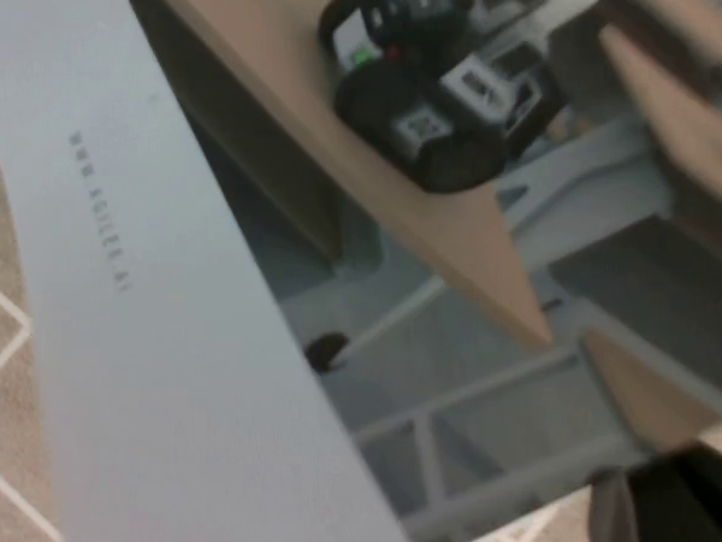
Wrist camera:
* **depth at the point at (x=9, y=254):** 228 mm
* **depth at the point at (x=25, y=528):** 218 mm
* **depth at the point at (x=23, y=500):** 219 mm
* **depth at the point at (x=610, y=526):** 107 mm
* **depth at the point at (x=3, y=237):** 229 mm
